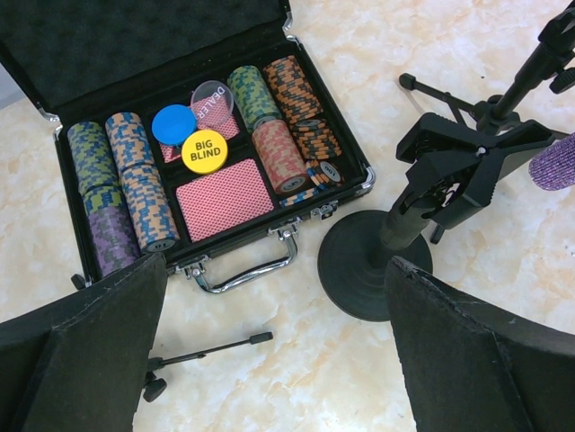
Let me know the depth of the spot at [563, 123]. 0.430 m from the camera.
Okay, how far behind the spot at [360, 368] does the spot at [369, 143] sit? by 0.074 m
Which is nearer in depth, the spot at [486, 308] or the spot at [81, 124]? The spot at [486, 308].
